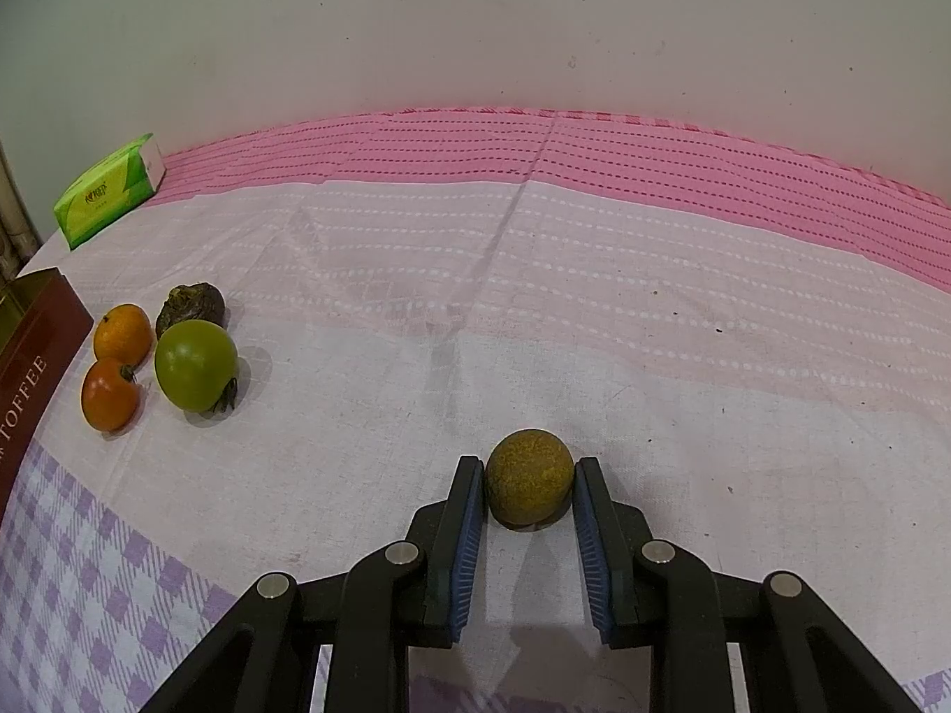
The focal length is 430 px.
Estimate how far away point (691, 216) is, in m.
0.230
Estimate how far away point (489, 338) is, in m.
0.165
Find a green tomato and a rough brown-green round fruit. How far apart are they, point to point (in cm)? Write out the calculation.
Green tomato: pixel (195, 363), depth ~ 12.7 cm
Rough brown-green round fruit: pixel (530, 477), depth ~ 11.0 cm
Gap across the image ~ 12.8 cm
Depth gap = 12.7 - 11.0 = 1.7 cm
Distance = sqrt(gap across the image**2 + depth gap**2) = sqrt(12.8**2 + 1.7**2) = 12.9 cm
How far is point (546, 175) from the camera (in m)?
0.255
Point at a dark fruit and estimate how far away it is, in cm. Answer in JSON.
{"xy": [191, 303], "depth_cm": 15.2}
